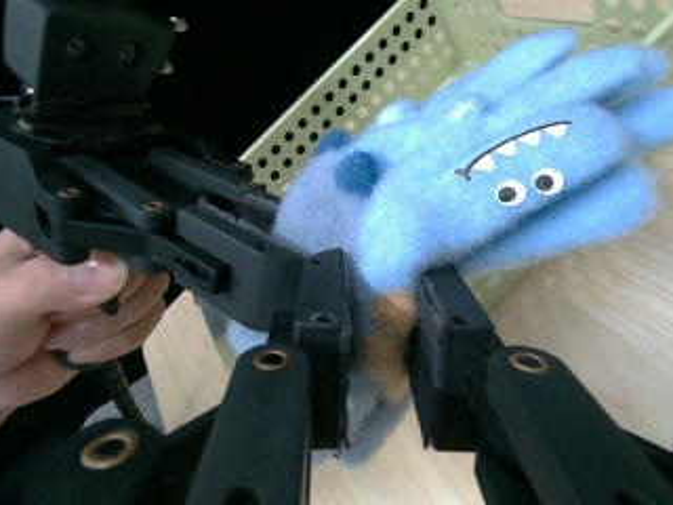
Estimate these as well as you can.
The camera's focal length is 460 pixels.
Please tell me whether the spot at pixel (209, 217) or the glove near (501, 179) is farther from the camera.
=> the spot at pixel (209, 217)
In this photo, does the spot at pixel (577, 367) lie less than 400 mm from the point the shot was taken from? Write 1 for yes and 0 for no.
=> 1
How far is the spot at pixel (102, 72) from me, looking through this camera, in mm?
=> 169 mm
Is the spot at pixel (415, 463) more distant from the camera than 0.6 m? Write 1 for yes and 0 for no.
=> 0
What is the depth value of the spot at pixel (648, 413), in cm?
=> 20.0 cm
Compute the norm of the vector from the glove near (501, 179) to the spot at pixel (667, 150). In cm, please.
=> 24.0 cm
